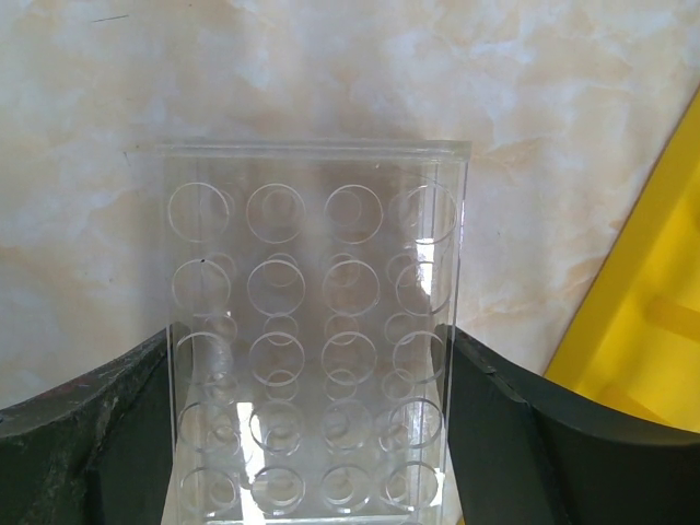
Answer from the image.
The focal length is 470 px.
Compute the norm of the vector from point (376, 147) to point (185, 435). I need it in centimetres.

10.2 cm

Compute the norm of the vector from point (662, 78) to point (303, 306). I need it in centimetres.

13.6 cm

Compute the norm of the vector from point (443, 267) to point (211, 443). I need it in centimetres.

8.7 cm

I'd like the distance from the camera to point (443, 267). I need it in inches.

5.8 in

